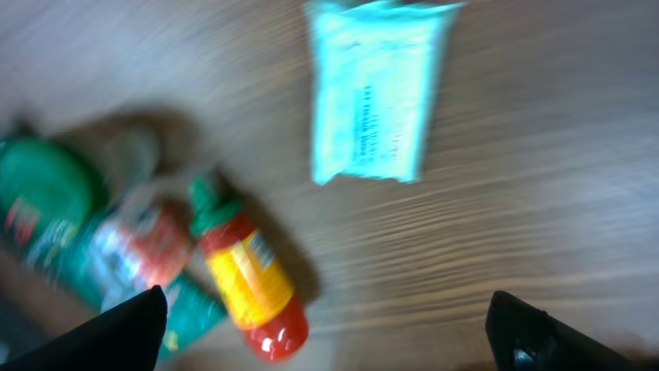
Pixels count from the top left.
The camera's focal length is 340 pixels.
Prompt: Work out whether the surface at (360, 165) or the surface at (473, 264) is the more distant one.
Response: the surface at (473, 264)

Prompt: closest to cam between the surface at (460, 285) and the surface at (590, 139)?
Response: the surface at (590, 139)

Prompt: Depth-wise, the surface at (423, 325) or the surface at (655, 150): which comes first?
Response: the surface at (655, 150)

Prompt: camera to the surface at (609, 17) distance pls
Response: 20.2 centimeters

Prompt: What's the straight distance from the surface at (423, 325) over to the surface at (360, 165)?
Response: 19.6 centimeters

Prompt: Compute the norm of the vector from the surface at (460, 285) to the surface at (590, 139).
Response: 15.9 centimeters

